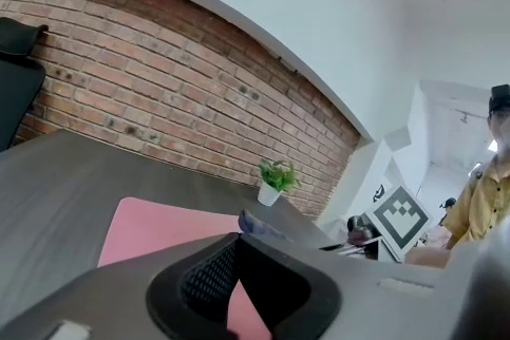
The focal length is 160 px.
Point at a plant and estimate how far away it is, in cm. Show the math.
Pixel: (281, 178)
Opposite edges: (263, 178), (293, 169)
Span in the image = √((293 − 263)² + (178 − 169)²) = 31 px
Actual span ≈ 14.8 cm
Distance from the camera = focal length × actual span ÷ span in the image = 160 × 14.8 ÷ 31 = 76.4 cm
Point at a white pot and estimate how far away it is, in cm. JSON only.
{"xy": [269, 195], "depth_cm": 71.3}
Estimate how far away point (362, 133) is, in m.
1.056
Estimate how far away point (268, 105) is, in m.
0.789
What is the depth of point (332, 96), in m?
0.803
